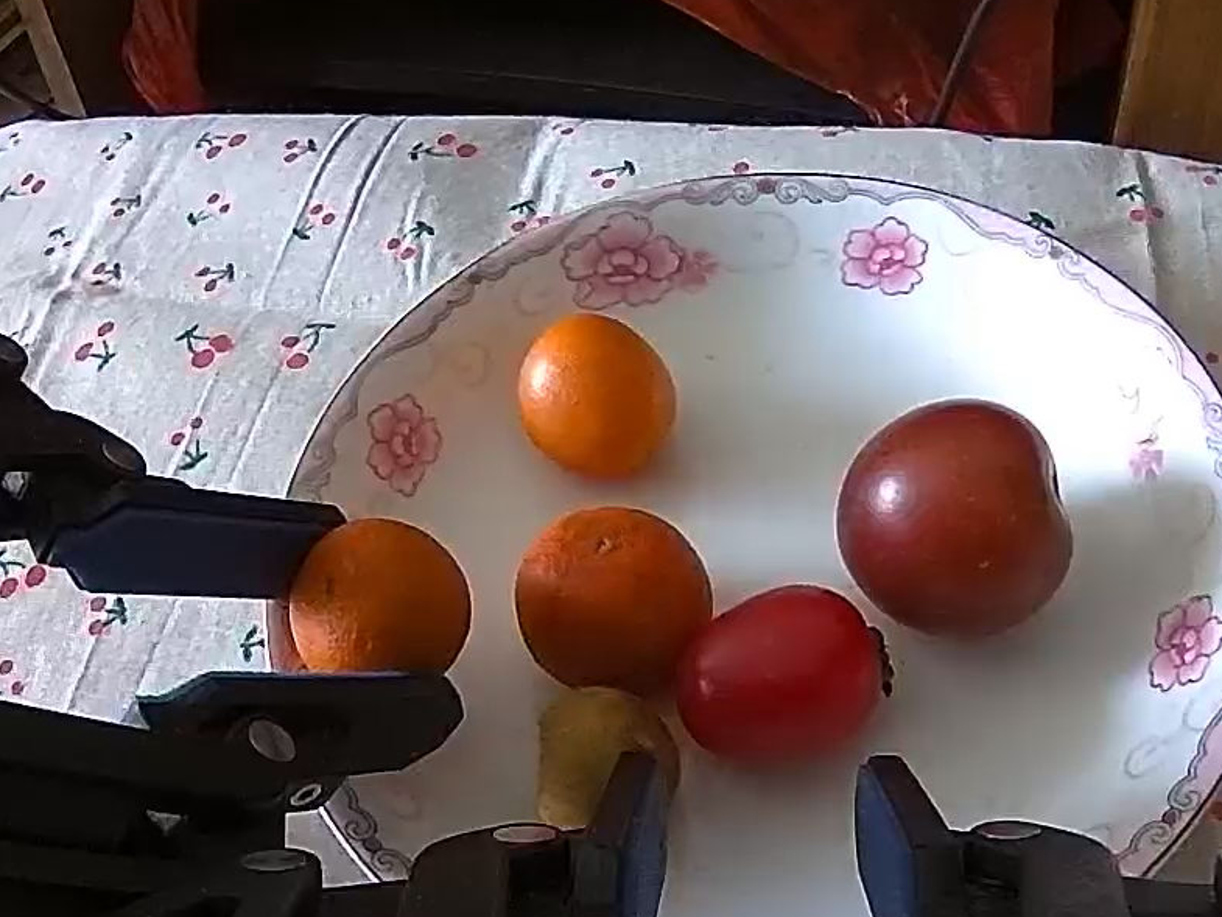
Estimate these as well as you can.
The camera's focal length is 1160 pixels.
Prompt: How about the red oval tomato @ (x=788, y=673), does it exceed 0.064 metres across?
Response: no

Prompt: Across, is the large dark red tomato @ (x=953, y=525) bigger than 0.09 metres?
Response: no

